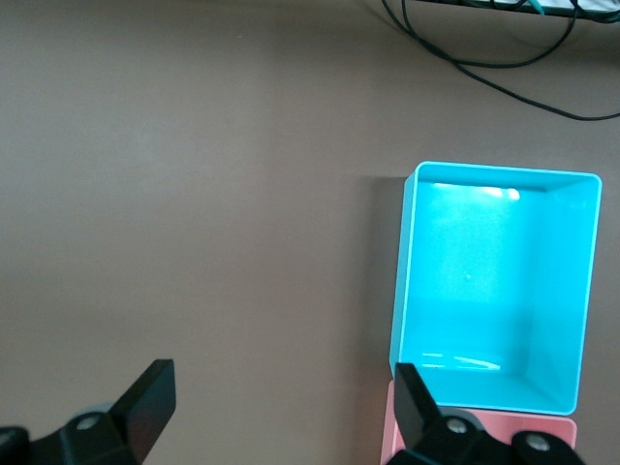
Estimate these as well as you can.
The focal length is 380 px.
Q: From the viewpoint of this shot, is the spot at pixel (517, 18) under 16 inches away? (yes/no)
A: no
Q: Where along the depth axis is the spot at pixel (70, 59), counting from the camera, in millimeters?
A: Looks like 579 millimeters.
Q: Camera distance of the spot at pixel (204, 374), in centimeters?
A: Maybe 60.0 centimeters.
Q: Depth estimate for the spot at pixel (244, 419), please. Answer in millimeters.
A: The spot at pixel (244, 419) sits about 602 millimeters away.
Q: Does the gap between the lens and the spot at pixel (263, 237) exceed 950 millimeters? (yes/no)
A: no
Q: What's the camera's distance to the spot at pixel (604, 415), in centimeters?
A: It's 59.2 centimeters away.
